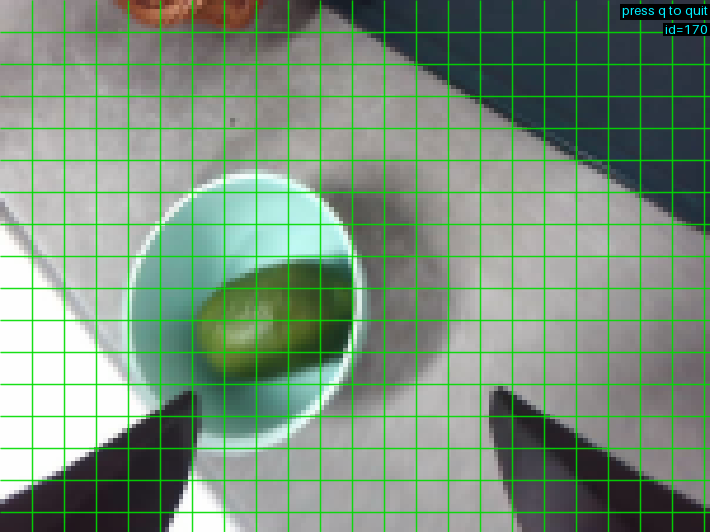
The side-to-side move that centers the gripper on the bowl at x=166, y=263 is 89 mm to the left.
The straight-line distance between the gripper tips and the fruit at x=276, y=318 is 114 mm.
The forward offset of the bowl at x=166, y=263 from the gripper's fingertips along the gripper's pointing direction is 144 mm.
